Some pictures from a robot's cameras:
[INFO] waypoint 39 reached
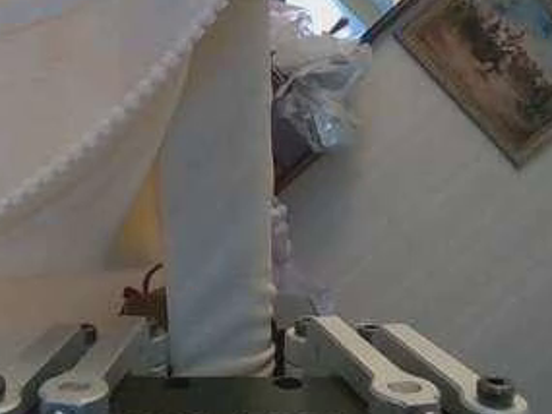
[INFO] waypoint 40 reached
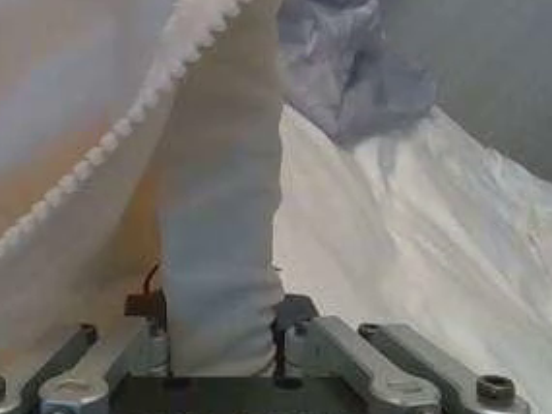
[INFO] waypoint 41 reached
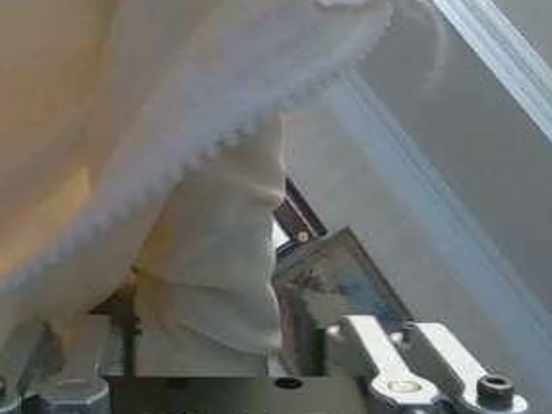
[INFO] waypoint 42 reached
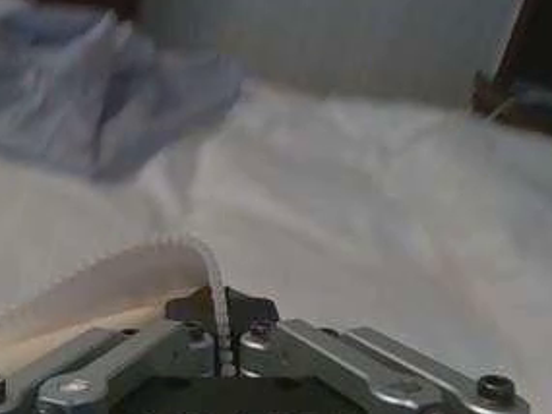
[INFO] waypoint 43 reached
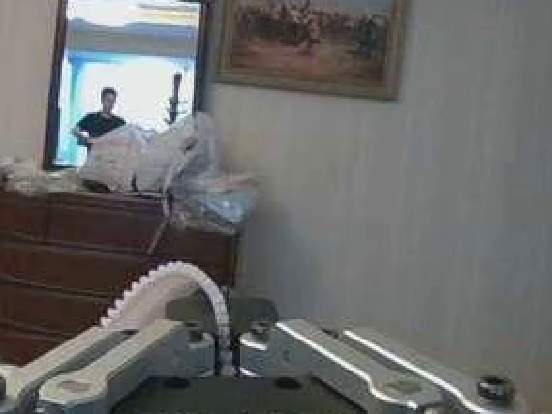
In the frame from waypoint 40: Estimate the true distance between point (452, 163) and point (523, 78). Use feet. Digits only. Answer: 7.5
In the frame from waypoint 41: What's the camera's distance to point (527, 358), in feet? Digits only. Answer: 11.4
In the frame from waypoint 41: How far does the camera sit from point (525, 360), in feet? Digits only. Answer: 11.4
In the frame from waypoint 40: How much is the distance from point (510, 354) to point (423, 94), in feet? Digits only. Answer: 2.3
